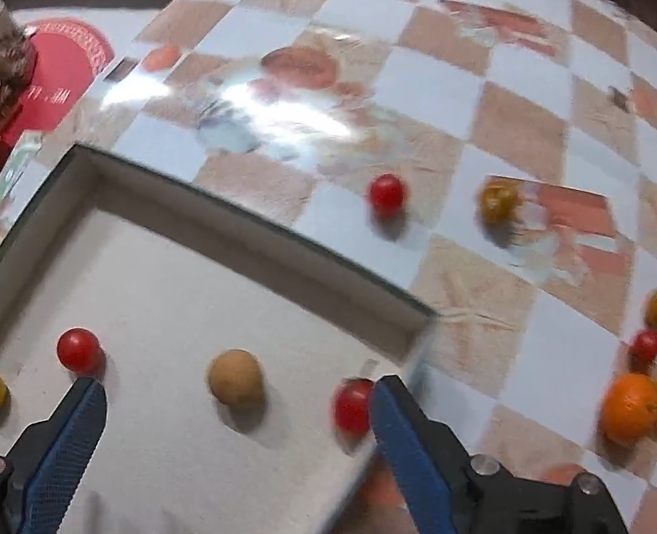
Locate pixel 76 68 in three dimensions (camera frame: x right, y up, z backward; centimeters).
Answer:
(-39.3, 33.5, -52.2)

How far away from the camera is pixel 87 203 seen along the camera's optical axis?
213mm

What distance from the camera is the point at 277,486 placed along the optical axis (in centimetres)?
16.4

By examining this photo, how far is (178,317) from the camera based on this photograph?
0.19m

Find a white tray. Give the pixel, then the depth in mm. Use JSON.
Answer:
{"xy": [147, 288], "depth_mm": 194}

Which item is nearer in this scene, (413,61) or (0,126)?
(413,61)

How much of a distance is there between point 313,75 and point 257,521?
0.25 meters

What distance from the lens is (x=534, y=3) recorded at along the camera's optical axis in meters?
0.28

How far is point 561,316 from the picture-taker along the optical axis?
7.69 inches

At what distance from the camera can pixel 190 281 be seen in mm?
196

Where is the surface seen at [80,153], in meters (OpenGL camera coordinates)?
(-0.136, 0.066, -0.193)

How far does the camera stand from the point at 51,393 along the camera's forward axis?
0.562 ft

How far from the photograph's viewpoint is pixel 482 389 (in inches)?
7.23

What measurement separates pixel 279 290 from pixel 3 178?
16.89 inches

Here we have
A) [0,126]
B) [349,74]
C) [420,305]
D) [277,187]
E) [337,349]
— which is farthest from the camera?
[0,126]

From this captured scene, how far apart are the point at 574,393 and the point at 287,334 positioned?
0.16 metres

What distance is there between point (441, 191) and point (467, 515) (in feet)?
0.58

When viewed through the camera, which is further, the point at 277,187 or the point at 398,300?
the point at 277,187
